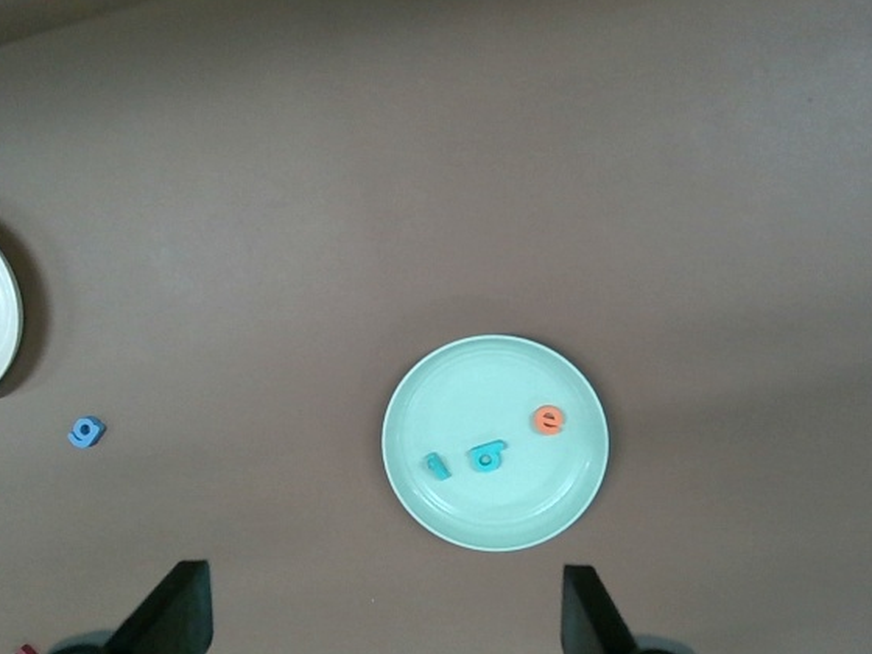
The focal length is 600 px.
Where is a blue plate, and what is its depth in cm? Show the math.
Pixel: (495, 474)
Edge pixels: (416, 364), (573, 521)
Size in pixels = sqrt((573 - 416)**2 + (521 - 364)**2) = 222 px
Real size ~ 19.7 cm
Distance = focal length * real size / size in pixels = 600 * 19.7 / 222 = 53.2 cm
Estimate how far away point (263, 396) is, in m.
0.571
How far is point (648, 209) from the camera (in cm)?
50.7
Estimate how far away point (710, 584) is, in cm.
55.3
